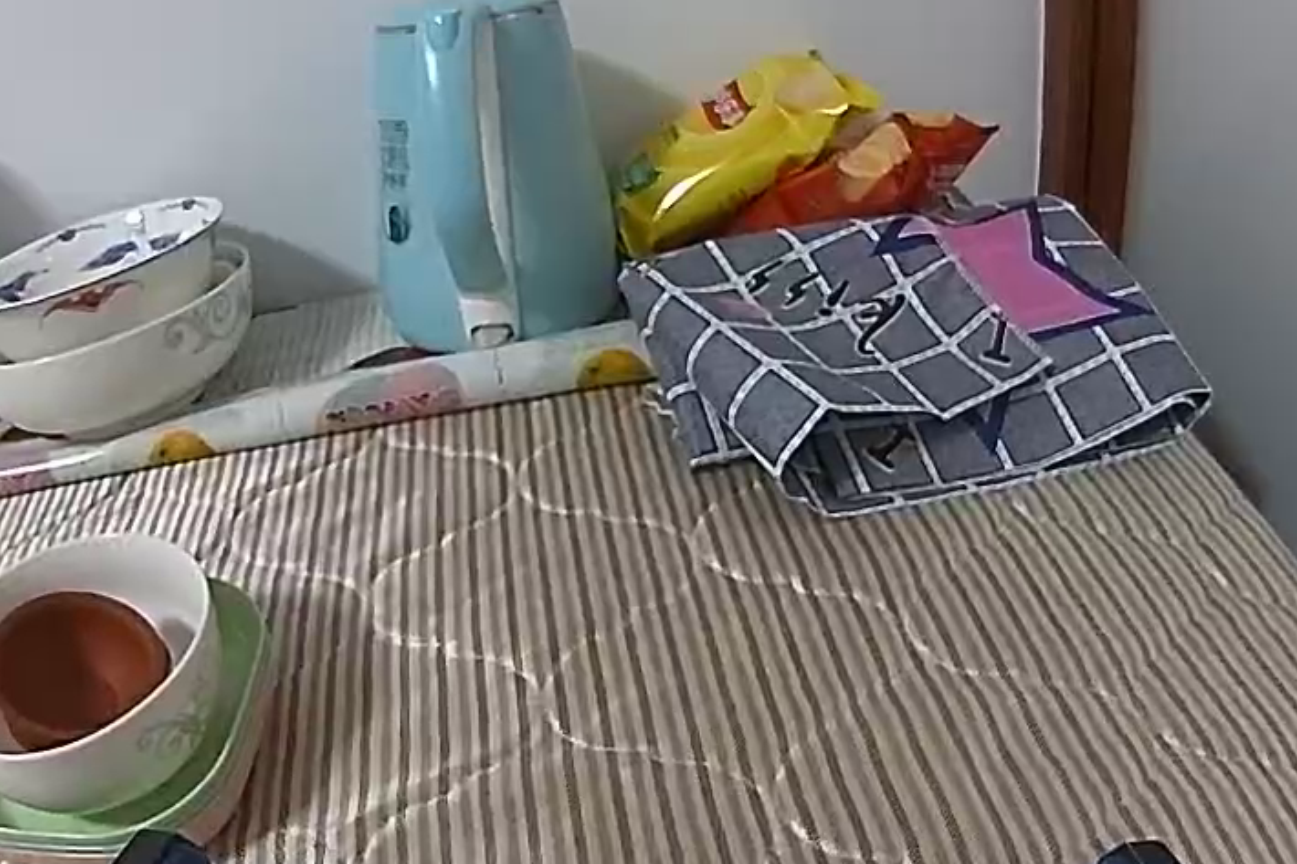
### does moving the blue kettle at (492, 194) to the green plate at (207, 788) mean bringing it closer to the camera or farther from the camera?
closer

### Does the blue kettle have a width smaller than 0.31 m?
yes

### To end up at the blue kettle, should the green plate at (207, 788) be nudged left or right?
right

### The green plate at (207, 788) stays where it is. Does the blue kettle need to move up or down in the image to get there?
down

